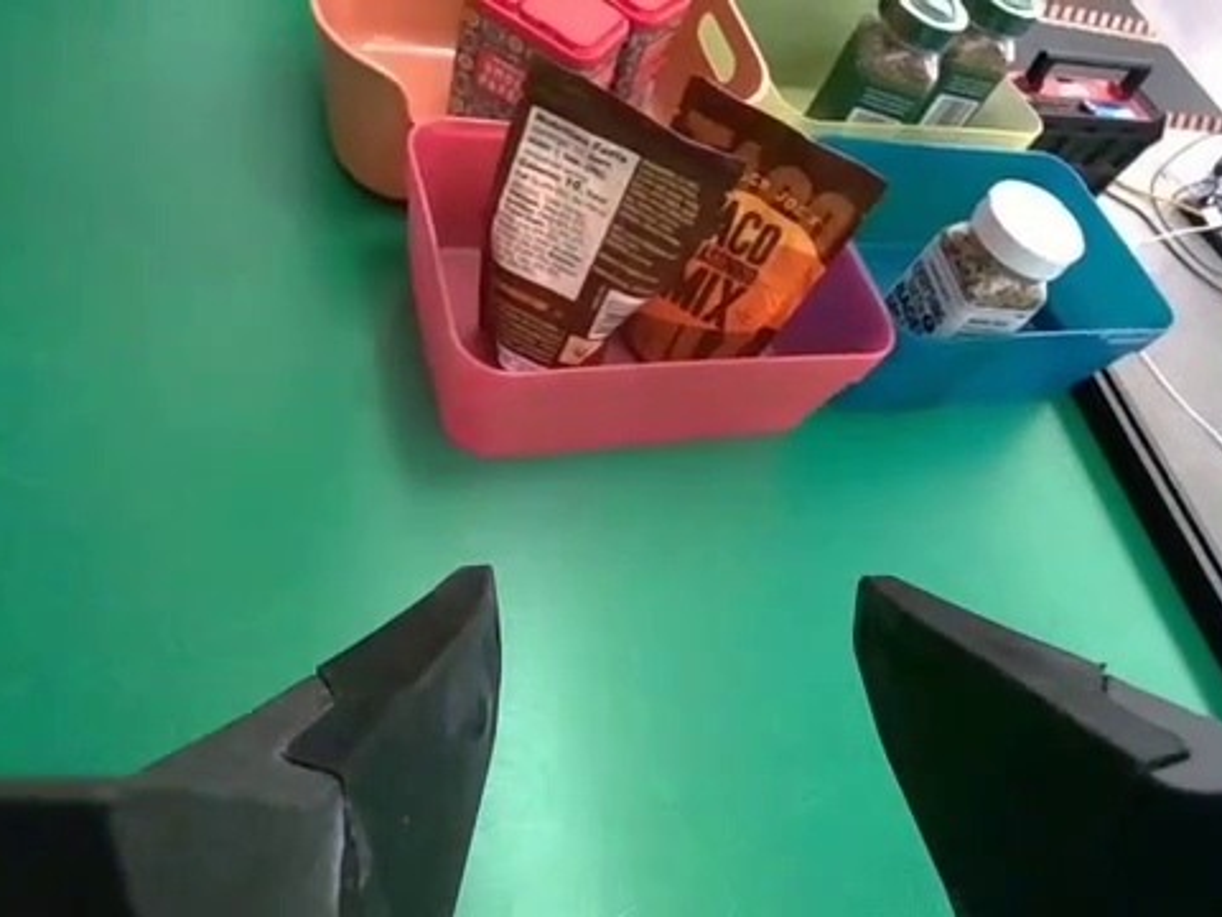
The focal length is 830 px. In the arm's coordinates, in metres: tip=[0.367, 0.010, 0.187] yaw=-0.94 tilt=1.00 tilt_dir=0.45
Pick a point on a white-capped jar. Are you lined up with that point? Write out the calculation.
White-capped jar: pixel (994, 255)
Going straight down, the gripper lands at: (482, 854)
Error right in the image ≈ 0.174 m
Error up in the image ≈ 0.217 m
Image right, in the arm's axes = (cos(yaw), sin(yaw)) = (cos(-0.94), sin(-0.94)) = (0.590, -0.808)
Image up, in the arm's axes = (-sin(yaw), cos(yaw)) = (0.808, 0.590)
Move = error right · image right + error up · image up = 0.174 · (0.590, -0.808) + 0.217 · (0.808, 0.590) = (0.278, -0.013) m
Goal = tip + move = (0.367, 0.010) + (0.278, -0.013) = (0.645, -0.003) m
Distance to move = √(0.278² + (-0.013)²) = 0.278 m
Lined up (within 0.02 m)? 0.278 ≥ 0.02, so no
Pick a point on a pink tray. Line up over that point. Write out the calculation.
Pink tray: pixel (650, 383)
Going straight down, the gripper lands at: (482, 854)
Error right in the image ≈ 0.038 m
Error up in the image ≈ 0.148 m
Image right, in the arm's axes = (cos(yaw), sin(yaw)) = (cos(-0.94), sin(-0.94)) = (0.590, -0.808)
Image up, in the arm's axes = (-sin(yaw), cos(yaw)) = (0.808, 0.590)
Move = error right · image right + error up · image up = 0.038 · (0.590, -0.808) + 0.148 · (0.808, 0.590) = (0.142, 0.057) m
Goal = tip + move = (0.367, 0.010) + (0.142, 0.057) = (0.509, 0.067) m
Distance to move = √(0.142² + 0.057²) = 0.153 m
Already lined up (within 0.02 m)? 0.153 ≥ 0.02, so no
